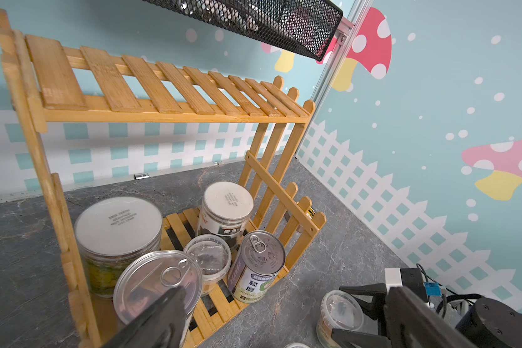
- To get my fingers lined up with the tin can seen at (258, 263), which way and how far do I move sideways?
A: left 3.6 cm
B: right 3.6 cm
- A
- How far past the fingertips, in the pointing direction, is the tin can seen at (258, 263)?
A: 16.2 cm
B: 26.7 cm
C: 44.0 cm
- A
